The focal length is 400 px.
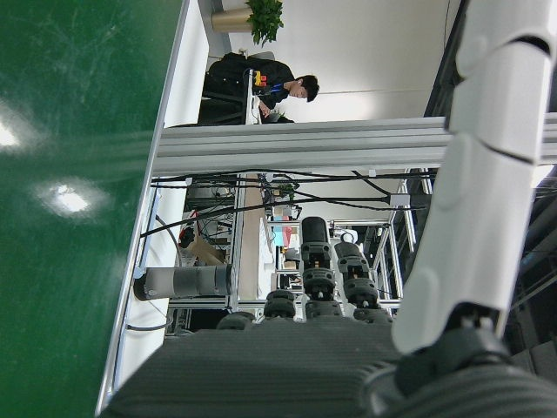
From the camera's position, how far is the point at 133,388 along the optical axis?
3.00 inches

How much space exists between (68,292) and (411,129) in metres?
0.422

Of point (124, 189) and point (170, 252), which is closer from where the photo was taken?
point (124, 189)

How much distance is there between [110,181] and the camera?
25.9 cm

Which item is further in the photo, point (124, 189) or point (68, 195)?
point (124, 189)

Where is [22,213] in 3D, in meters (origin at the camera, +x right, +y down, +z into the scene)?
(-0.113, 0.001, 0.177)

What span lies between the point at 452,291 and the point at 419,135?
0.466 meters

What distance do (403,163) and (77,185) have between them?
1.267 ft

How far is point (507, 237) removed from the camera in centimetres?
6.4

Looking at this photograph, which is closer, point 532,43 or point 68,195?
point 532,43

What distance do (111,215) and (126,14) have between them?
0.147m

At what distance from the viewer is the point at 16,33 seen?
0.578ft

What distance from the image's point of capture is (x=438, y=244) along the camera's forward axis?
0.067 metres

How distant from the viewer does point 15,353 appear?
6.68 inches

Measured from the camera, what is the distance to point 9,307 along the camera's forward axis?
0.167 meters

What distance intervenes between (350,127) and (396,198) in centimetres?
10.6

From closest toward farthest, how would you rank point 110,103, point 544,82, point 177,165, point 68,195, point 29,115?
1. point 544,82
2. point 29,115
3. point 68,195
4. point 110,103
5. point 177,165

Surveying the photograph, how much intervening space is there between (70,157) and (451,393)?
214mm

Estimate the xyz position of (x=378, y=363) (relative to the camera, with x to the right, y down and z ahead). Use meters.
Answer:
(0.020, 0.030, 0.081)

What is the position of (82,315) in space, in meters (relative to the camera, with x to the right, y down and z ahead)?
(-0.108, 0.057, 0.221)

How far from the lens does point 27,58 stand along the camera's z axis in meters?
0.183

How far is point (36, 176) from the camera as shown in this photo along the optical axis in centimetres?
18.7

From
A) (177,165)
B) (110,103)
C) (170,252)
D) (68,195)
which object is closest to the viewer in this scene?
(68,195)
